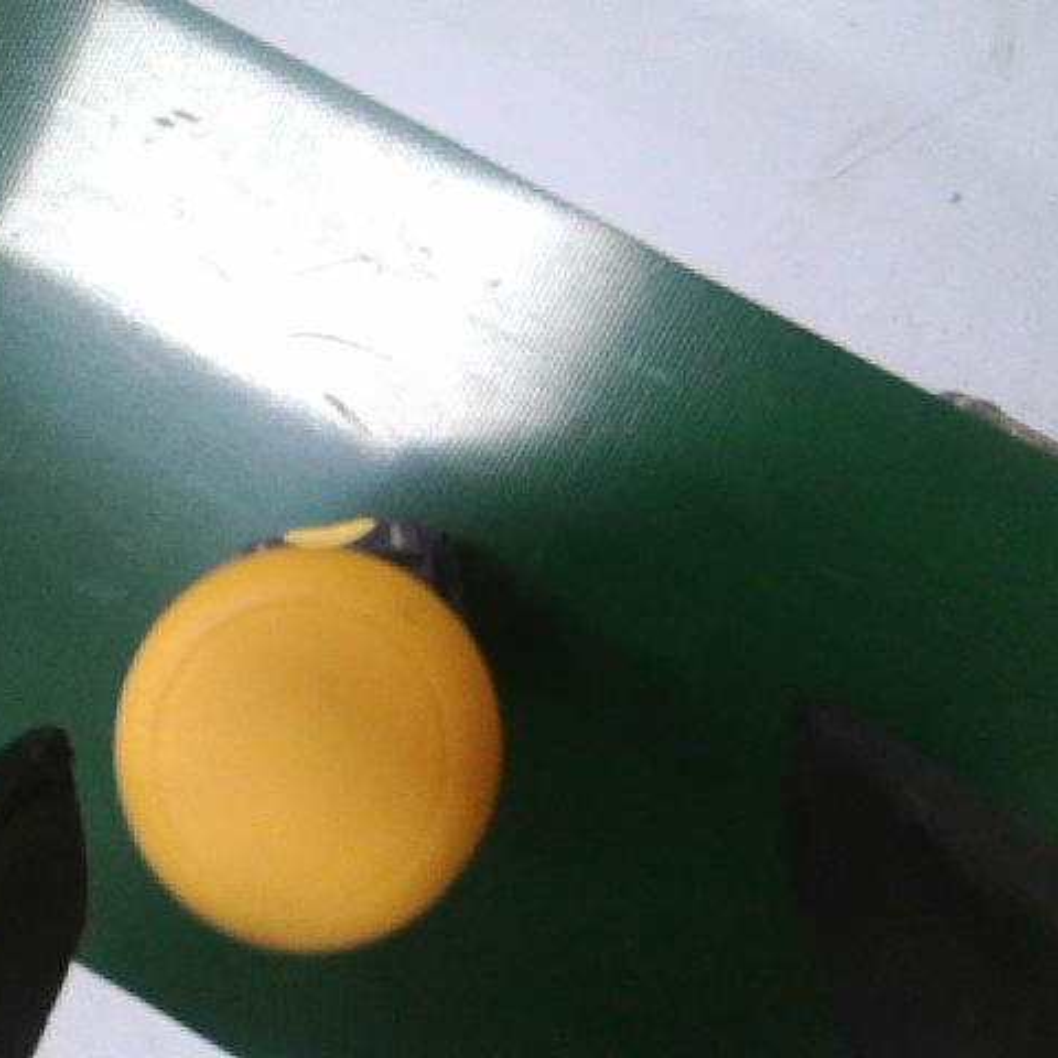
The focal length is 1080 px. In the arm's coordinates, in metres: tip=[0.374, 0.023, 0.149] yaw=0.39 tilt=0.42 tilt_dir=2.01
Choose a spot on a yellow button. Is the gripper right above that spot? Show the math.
Yellow button: pixel (307, 732)
Going straight down, the gripper lands at: (448, 801)
Gap right in the picture ≈ -0.012 m
Gap up in the picture ≈ 0.010 m
Picture right, in the arm's axes = (cos(yaw), sin(yaw)) = (cos(0.39), sin(0.39)) = (0.925, 0.380)
Picture up, in the arm's axes = (-sin(yaw), cos(yaw)) = (-0.380, 0.925)
Move = gap right · picture right + gap up · picture up = -0.012 · (0.925, 0.380) + 0.010 · (-0.380, 0.925) = (-0.015, 0.005) m
Goal = tip + move = (0.374, 0.023) + (-0.015, 0.005) = (0.359, 0.028) m
Distance to move = √((-0.015)² + 0.005²) = 0.016 m
Lined up (within 0.02 m)? 0.016 < 0.02, so yes
